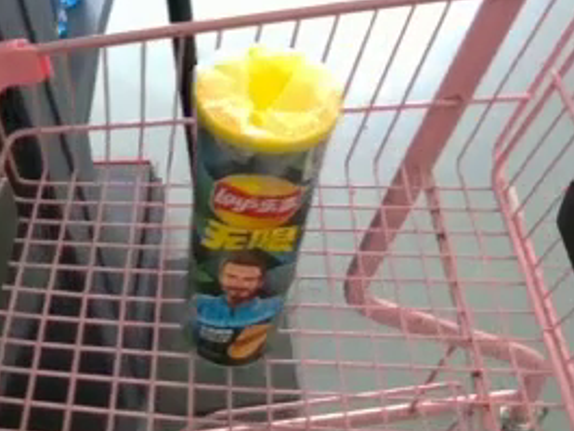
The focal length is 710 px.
Looking through the camera, the yellow-lidded can located at (261, 209) is about 35.1 cm away.
The camera sees the surface at (27, 128) at a depth of 53.5 cm.
The camera is separated from the surface at (217, 217) by 36.1 cm.
The surface at (245, 232) appears at a camera distance of 36.7 cm.
